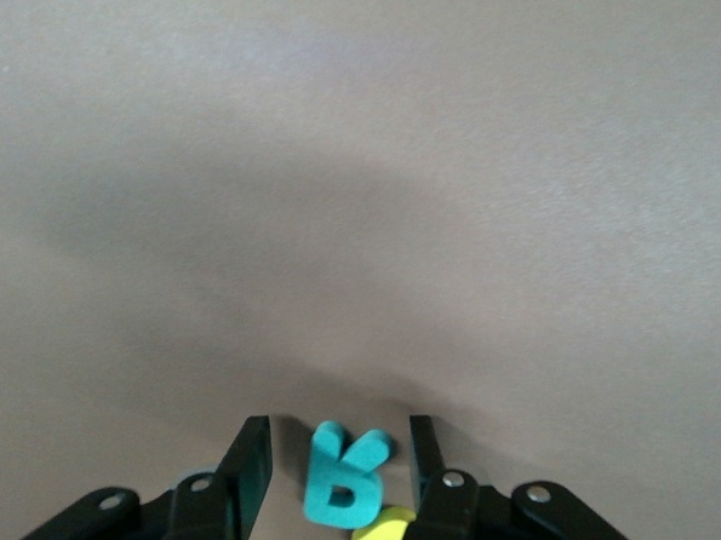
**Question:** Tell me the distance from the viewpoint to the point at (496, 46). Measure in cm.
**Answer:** Roughly 13.9 centimetres.

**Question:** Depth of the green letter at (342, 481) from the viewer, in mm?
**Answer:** The green letter at (342, 481) sits about 155 millimetres away.

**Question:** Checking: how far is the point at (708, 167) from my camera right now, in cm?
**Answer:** About 13.5 centimetres.

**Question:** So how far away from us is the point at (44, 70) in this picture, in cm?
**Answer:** It's about 15.8 centimetres away.

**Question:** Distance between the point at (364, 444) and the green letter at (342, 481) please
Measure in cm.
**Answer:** About 1.5 centimetres, straight-line.

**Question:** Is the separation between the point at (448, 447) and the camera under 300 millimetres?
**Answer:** yes

